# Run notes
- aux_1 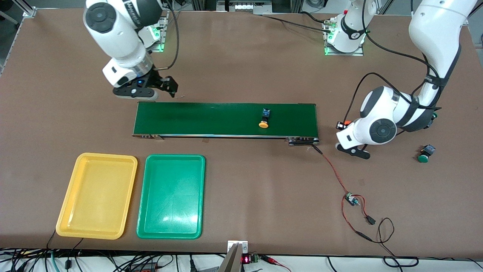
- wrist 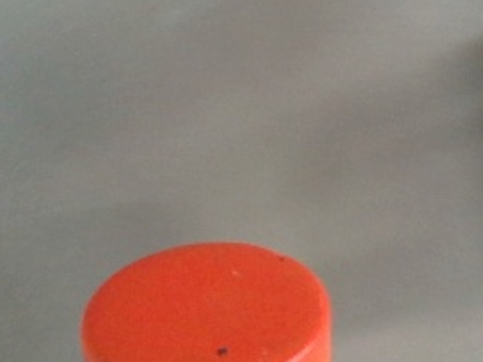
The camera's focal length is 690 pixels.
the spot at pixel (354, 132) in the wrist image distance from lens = 20.6 centimeters
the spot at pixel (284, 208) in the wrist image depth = 21.8 centimeters
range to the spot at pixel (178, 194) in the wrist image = 21.7 centimeters
